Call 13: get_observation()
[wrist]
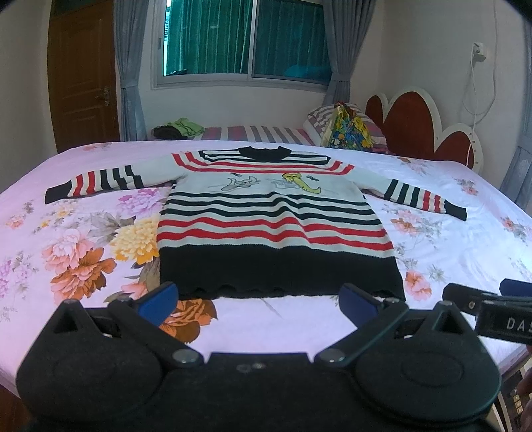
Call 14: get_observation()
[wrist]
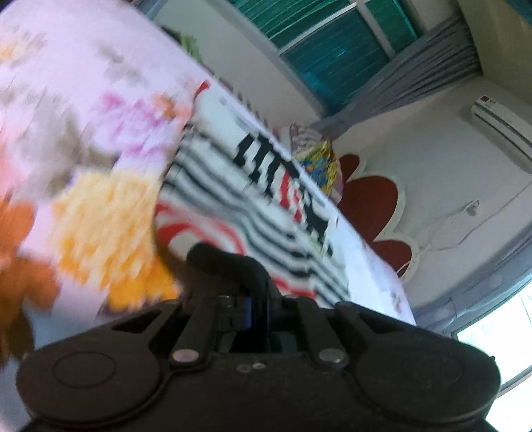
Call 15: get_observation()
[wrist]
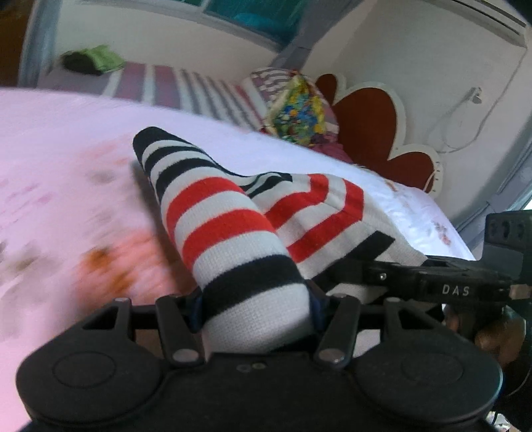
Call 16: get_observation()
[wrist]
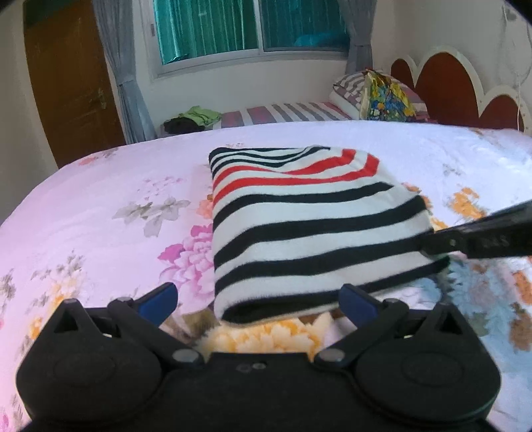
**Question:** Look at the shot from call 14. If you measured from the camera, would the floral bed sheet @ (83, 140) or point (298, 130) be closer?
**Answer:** floral bed sheet @ (83, 140)

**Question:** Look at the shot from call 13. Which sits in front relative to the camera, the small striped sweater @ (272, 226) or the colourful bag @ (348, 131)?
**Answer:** small striped sweater

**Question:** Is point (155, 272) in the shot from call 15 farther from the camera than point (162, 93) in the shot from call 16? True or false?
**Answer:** False

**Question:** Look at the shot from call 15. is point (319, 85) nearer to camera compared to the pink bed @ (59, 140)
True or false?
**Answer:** False

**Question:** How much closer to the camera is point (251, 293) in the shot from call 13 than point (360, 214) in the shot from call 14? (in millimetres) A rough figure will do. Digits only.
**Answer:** 1473

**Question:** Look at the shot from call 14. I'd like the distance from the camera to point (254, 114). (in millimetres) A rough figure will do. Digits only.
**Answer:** 1764

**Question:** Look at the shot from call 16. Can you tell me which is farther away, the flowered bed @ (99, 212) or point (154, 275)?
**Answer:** flowered bed @ (99, 212)

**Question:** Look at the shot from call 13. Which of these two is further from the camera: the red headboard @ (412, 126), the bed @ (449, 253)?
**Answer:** red headboard

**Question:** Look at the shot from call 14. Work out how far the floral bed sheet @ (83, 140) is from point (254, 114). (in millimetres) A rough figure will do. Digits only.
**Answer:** 1792

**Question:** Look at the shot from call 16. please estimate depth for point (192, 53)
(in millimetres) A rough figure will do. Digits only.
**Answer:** 1565

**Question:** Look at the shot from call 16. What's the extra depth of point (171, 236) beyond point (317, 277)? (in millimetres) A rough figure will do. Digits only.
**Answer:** 105

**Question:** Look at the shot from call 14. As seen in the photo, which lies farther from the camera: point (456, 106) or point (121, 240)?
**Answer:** point (456, 106)

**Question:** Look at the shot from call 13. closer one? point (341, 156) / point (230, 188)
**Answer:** point (230, 188)

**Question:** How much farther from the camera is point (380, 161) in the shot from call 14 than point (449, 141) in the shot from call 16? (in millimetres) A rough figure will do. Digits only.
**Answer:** 1474

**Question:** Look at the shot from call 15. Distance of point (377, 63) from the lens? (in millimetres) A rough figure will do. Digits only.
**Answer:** 1438

